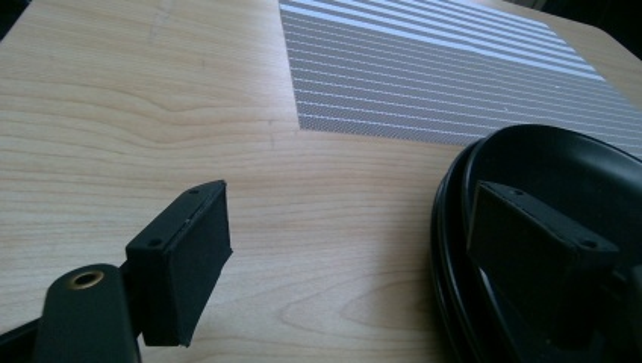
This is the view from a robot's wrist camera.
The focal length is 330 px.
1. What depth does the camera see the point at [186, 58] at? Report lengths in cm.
21.9 cm
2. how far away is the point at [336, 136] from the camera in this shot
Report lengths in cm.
21.6 cm
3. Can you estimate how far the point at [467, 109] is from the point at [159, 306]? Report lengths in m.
0.287 m
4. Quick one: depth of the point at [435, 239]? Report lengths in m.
0.142 m
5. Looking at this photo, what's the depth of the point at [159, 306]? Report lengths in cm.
6.7 cm
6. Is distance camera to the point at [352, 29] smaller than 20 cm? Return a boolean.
false
